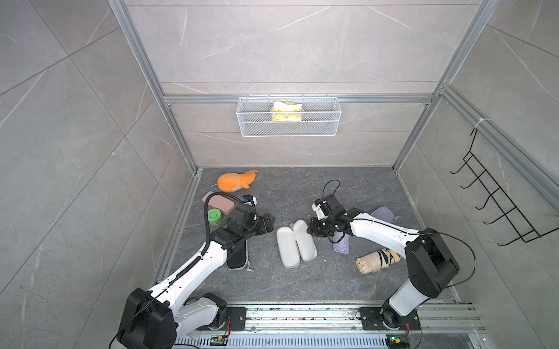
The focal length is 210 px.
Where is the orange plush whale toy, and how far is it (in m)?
(228, 182), 1.091 m
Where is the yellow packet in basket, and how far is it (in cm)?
(283, 110), 88.8 cm
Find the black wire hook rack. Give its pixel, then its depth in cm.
(494, 192), 69.0 cm
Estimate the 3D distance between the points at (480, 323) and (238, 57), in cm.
131.3
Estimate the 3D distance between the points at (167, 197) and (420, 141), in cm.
128.2
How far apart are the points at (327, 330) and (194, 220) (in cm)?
72.7
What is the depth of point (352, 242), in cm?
93.5
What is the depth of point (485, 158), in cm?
72.9
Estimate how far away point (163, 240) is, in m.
0.996
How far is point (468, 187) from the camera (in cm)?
78.2
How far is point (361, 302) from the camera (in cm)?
80.5
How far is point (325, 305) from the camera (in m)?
0.788
